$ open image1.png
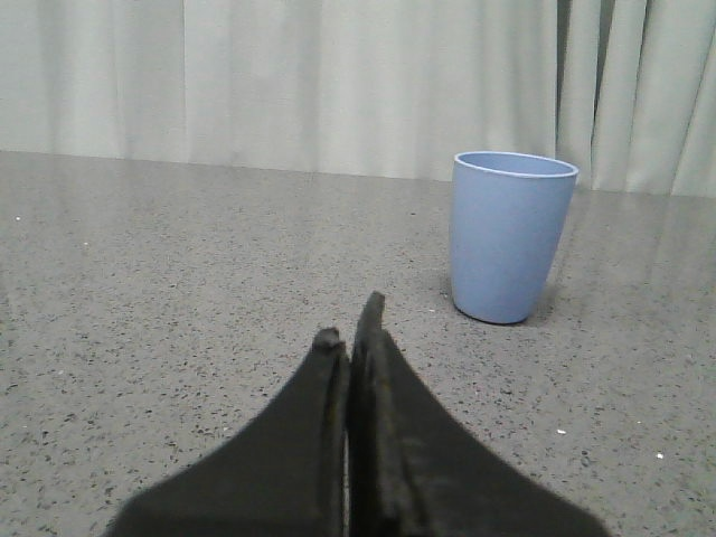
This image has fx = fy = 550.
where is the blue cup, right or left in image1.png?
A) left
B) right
B
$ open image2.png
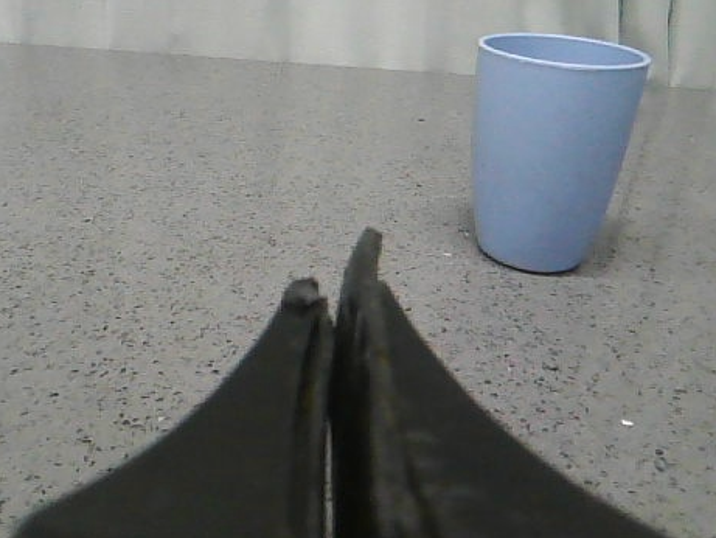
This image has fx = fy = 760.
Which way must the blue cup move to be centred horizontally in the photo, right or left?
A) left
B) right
A
